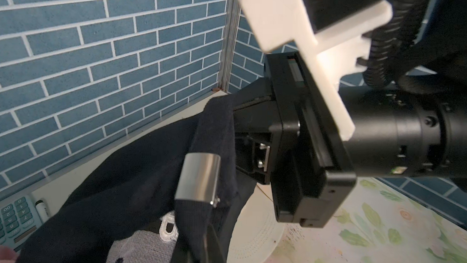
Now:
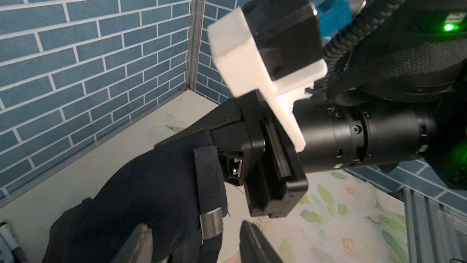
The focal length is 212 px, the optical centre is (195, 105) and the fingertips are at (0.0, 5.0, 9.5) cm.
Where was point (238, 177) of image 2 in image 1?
[264, 171]
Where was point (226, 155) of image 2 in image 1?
[250, 139]
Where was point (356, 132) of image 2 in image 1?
[428, 126]
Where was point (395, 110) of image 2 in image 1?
out of view
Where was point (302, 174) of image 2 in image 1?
[348, 164]
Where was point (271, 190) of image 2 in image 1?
[305, 186]
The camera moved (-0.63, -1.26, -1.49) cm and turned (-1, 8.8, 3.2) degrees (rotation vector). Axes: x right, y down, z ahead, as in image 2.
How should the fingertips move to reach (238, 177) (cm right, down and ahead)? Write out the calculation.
Match in image 1: (264, 171)
Lens distortion: small, but non-square pixels can throw off triangulation
Estimated depth ≈ 15.6 cm
Right of the camera ≈ 3.2 cm
Down from the camera ≈ 4.9 cm
Offset = (right, down, depth) − fingertips = (3.2, 4.9, 15.6) − (0.0, 5.0, 9.5) = (3.2, -0.1, 6.1) cm
Between the fingers? no
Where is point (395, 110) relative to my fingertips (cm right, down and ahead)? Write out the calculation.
Match in image 1: out of view, so can't triangulate
Estimated depth ≈ 14.8 cm
Right of the camera = (x − centre x) × depth ÷ focal length = (395 − 195) × 14.8 ÷ 212 = 14.0 cm
Down from the camera = (y − centre y) × depth ÷ focal length = (110 − 105) × 14.8 ÷ 212 = 0.3 cm
Offset = (right, down, depth) − fingertips = (14.0, 0.3, 14.8) − (0.0, 5.0, 9.5) = (14.0, -4.7, 5.3) cm
Between the fingers? no
